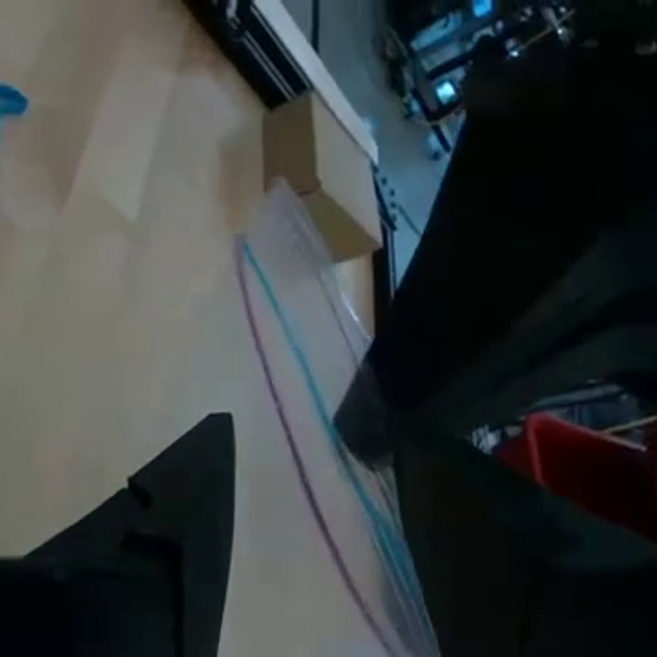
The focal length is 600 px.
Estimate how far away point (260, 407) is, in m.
0.394
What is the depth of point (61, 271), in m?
0.290
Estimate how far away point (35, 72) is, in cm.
31.5
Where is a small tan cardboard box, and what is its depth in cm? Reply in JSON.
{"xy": [323, 174], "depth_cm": 46.5}
